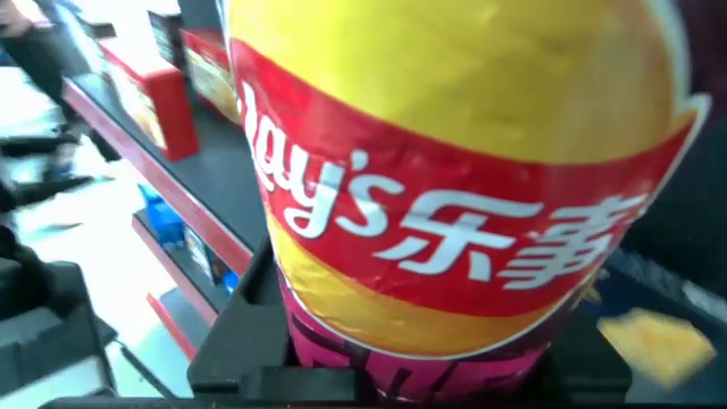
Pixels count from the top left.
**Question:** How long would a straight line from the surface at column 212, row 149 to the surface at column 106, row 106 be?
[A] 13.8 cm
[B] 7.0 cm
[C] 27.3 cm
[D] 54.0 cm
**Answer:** [C] 27.3 cm

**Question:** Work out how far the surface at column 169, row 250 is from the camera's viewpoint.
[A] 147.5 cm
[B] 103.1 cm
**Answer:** [B] 103.1 cm

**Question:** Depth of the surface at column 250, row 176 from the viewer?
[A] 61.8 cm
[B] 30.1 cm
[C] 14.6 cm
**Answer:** [A] 61.8 cm

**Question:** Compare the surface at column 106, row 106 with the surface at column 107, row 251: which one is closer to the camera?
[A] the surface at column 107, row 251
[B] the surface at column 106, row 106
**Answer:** [B] the surface at column 106, row 106

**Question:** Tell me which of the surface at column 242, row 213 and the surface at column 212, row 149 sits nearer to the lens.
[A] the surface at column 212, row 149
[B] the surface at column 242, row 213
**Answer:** [B] the surface at column 242, row 213

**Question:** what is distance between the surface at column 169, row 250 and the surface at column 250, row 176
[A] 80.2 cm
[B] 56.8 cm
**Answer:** [B] 56.8 cm

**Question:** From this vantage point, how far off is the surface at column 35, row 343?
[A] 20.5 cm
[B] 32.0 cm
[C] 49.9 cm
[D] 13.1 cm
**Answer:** [C] 49.9 cm

